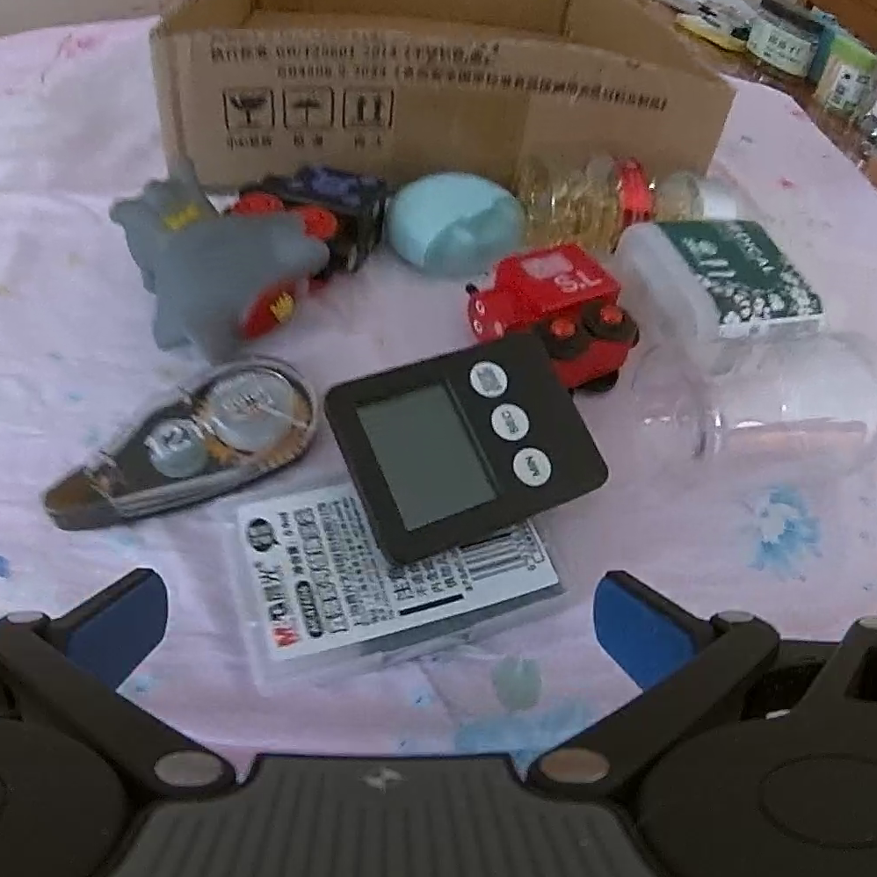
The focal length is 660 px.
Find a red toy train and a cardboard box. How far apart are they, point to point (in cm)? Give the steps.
Red toy train: at (553, 292), depth ~ 20.9 cm
Cardboard box: at (401, 62), depth ~ 22.8 cm
Difference across the image ~ 10.8 cm
Depth difference = 22.8 - 20.9 = 1.9 cm
Straight-line distance = sqrt(difference across the image**2 + depth difference**2) = sqrt(10.8**2 + 1.9**2) = 11.0 cm
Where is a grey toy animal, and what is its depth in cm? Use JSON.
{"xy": [221, 276], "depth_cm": 18.9}
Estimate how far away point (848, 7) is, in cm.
95.1
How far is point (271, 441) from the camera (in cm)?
18.9
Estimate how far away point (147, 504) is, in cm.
17.3
